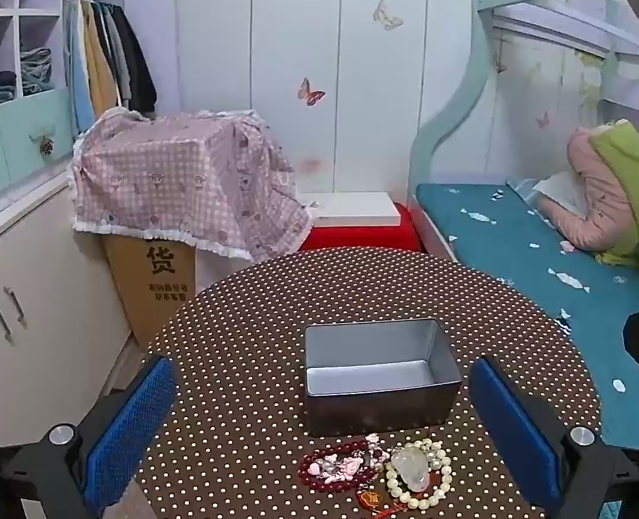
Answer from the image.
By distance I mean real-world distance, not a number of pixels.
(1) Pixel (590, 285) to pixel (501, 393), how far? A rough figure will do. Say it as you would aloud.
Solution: one hundred twenty-seven centimetres
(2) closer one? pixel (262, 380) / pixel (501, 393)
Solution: pixel (501, 393)
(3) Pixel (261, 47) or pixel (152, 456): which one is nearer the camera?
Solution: pixel (152, 456)
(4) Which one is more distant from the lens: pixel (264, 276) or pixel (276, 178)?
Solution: pixel (276, 178)
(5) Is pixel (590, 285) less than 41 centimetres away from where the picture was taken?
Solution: no
